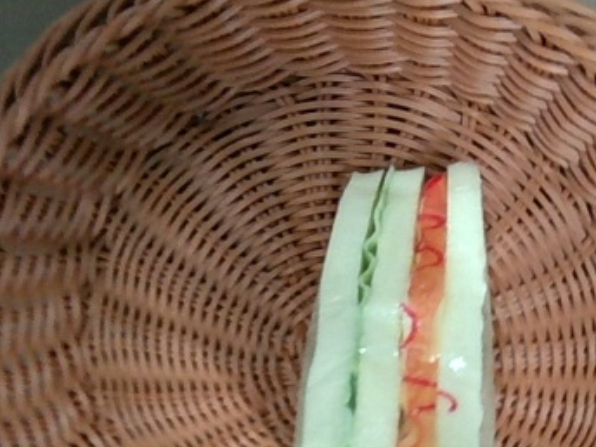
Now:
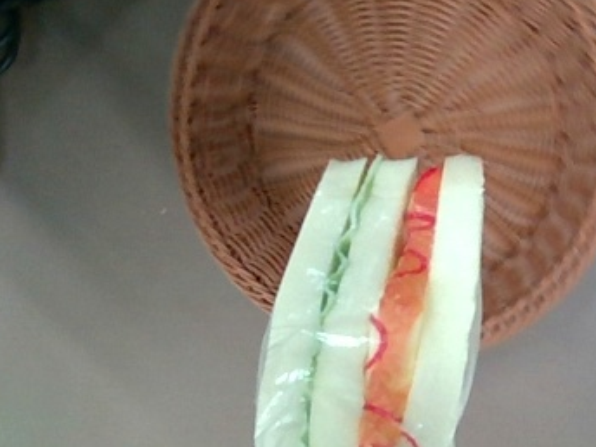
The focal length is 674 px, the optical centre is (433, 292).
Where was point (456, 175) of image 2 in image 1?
moved
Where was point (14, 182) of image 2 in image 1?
out of view
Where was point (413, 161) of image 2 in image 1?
moved
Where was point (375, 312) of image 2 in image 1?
moved
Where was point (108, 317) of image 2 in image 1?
out of view
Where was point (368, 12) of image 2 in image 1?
[339, 153]
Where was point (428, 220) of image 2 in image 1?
moved
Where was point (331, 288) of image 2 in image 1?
moved
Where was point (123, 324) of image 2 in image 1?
out of view
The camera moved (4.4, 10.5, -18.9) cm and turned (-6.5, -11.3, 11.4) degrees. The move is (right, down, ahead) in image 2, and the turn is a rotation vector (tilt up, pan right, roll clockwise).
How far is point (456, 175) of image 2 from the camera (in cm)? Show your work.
Same point in image 1: it moved, so can't triangulate
Depth by eye ≈ 20.1 cm
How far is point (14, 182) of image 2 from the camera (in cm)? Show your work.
Same point in image 1: out of view, so can't triangulate
Depth by eye ≈ 53.1 cm
